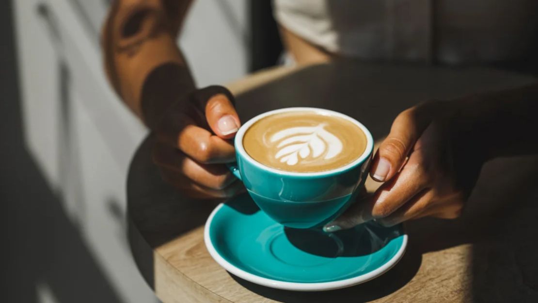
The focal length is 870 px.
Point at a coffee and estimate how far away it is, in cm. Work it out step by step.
Position in the image: (304, 141)
Edges: (243, 141), (366, 142)
Size in pixels = √((366 − 243)² + (142 − 141)²) = 123 px
Physical size ≈ 9.6 cm
Depth = focal length × physical size / size in pixels = 870 × 9.6 / 123 = 67.9 cm
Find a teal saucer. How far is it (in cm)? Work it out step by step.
Position in the image: (297, 249)
Edges: (205, 239), (397, 260)
Size in pixels = √((397 − 205)² + (260 − 239)²) = 193 px
Physical size ≈ 15.0 cm
Depth = focal length × physical size / size in pixels = 870 × 15.0 / 193 = 67.6 cm
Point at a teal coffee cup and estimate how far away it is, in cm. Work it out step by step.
Position in the image: (302, 187)
Edges: (234, 174), (363, 185)
Size in pixels = √((363 − 234)² + (185 − 174)²) = 129 px
Physical size ≈ 9.5 cm
Depth = focal length × physical size / size in pixels = 870 × 9.5 / 129 = 64.1 cm
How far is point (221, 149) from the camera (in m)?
0.687
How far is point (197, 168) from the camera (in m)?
0.709
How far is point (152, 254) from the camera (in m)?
0.687
